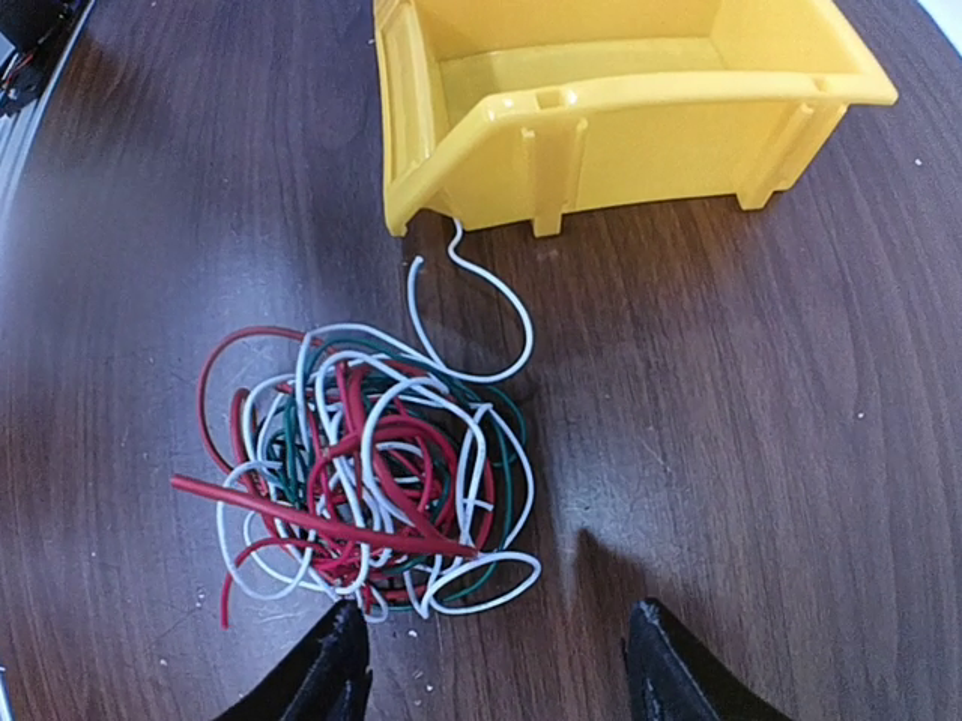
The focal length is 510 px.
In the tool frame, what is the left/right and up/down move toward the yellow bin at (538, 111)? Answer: Right: 11 millimeters; up: 96 millimeters.
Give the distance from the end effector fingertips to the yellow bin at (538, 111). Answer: Roughly 121 millimeters.
